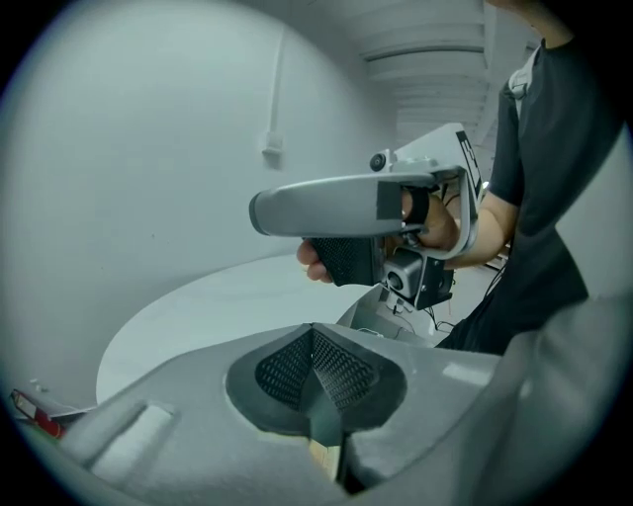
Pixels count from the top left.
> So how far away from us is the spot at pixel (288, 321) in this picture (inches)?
15.4 in.
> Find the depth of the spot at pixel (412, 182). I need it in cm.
8.9 cm.
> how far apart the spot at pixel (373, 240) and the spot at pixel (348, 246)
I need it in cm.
2.6 cm.
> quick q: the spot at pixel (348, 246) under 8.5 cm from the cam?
Nope.
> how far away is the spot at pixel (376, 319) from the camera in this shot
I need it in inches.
51.3 in.
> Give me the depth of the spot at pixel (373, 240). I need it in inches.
5.3 in.
